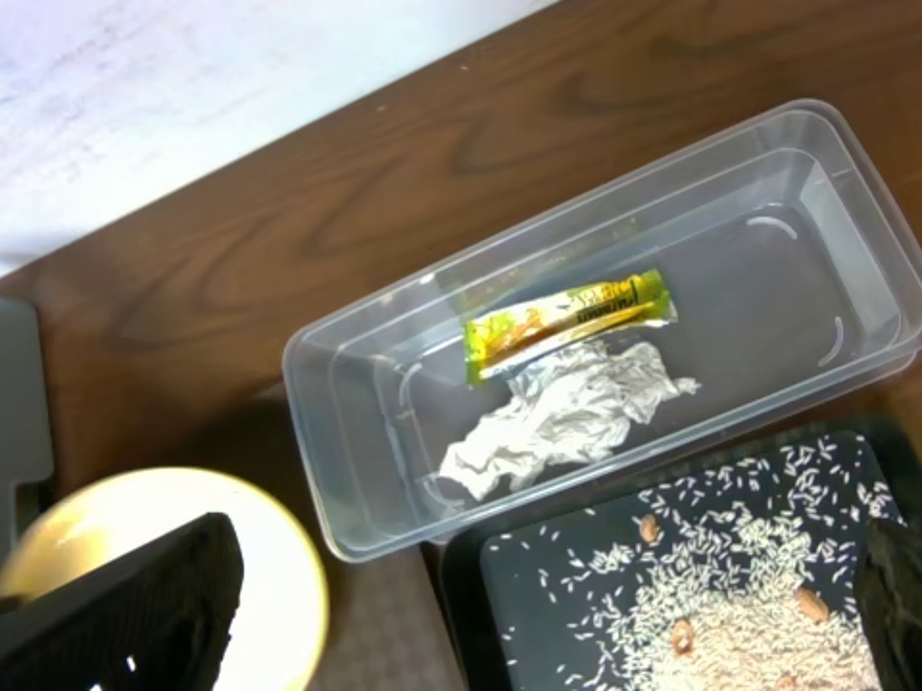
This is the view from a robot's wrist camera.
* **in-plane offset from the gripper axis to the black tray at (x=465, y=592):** Left by 49 millimetres, down by 240 millimetres.
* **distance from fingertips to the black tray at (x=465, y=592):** 333 millimetres.
